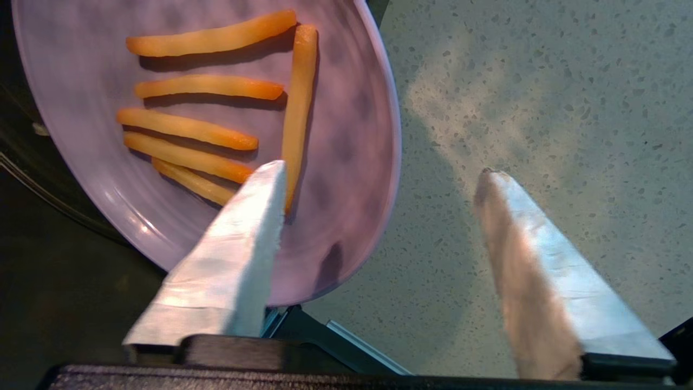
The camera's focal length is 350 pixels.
Looking through the camera, the point at (399, 299) is about 29.0 cm away.
Looking through the camera, the point at (582, 108) is about 18.7 cm away.
Looking through the camera, the point at (139, 213) is about 21.7 cm away.
Looking through the camera, the point at (66, 214) is about 27.3 cm away.
Looking through the camera, the point at (406, 351) is about 30.9 cm away.
Looking through the camera, the point at (581, 106) is about 18.7 cm away.
The distance of the point at (399, 299) from the point at (406, 351) is about 5.6 cm.
